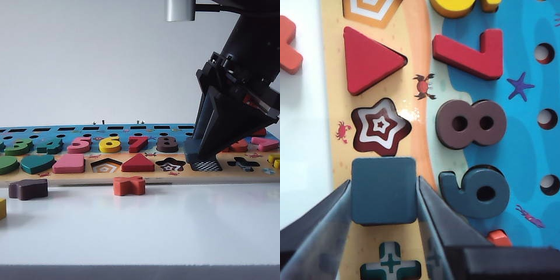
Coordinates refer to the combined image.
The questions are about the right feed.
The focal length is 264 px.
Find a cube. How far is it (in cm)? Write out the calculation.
Position in the image: (384, 190)
Edges: (382, 157), (385, 224)
Apparent span = √((385 − 382)² + (224 − 157)²) = 67 px
Physical span ≈ 2.8 cm
Depth = focal length × physical span ÷ apparent span = 264 × 2.8 ÷ 67 = 11.0 cm
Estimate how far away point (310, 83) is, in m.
0.155
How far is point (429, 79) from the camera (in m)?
0.153
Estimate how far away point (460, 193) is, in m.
0.148
